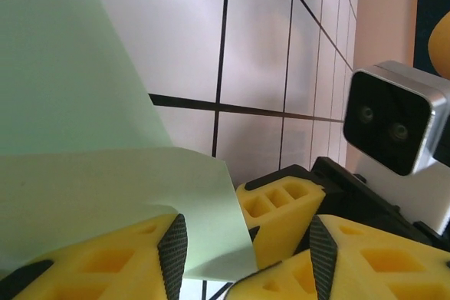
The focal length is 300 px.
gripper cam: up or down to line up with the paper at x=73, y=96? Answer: Up, in its own frame.
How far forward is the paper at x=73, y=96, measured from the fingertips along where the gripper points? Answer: Roughly 7 millimeters ahead of the tips.
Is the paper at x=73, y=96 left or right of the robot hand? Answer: The paper at x=73, y=96? left.
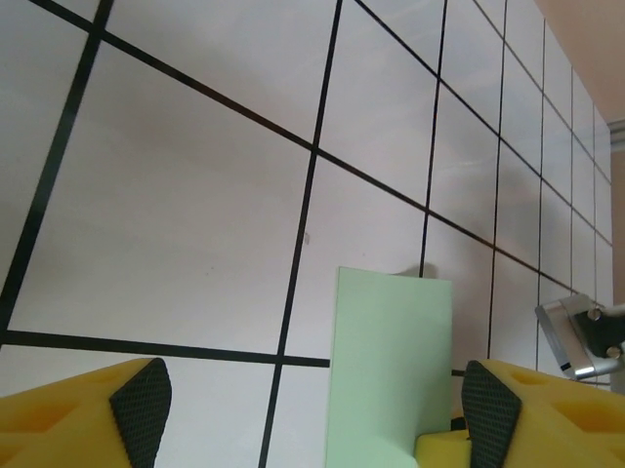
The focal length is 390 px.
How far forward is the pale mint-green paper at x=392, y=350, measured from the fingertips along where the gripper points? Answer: Roughly 98 millimeters ahead of the tips.
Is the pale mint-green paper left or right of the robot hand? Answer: The pale mint-green paper? right.
